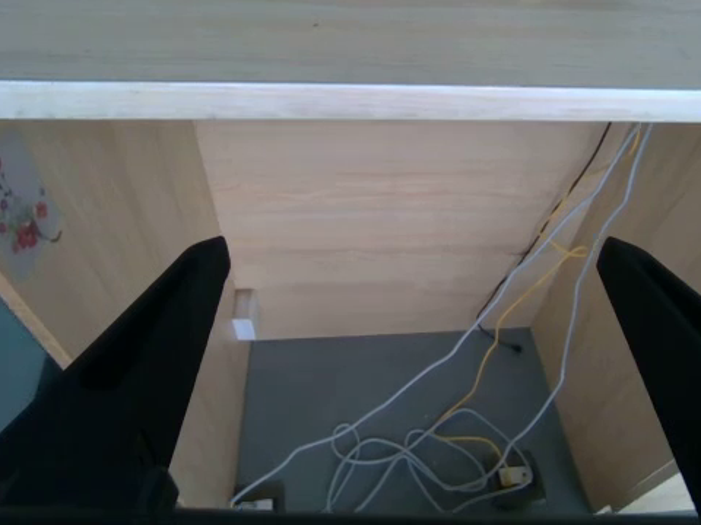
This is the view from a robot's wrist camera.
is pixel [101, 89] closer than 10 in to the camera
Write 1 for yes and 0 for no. 1
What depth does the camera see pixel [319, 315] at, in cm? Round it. 113 cm.
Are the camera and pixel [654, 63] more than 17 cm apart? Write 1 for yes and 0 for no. 1
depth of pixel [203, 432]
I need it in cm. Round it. 77 cm.
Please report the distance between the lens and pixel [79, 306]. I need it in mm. 418 mm.
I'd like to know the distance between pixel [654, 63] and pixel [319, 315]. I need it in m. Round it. 0.94 m.
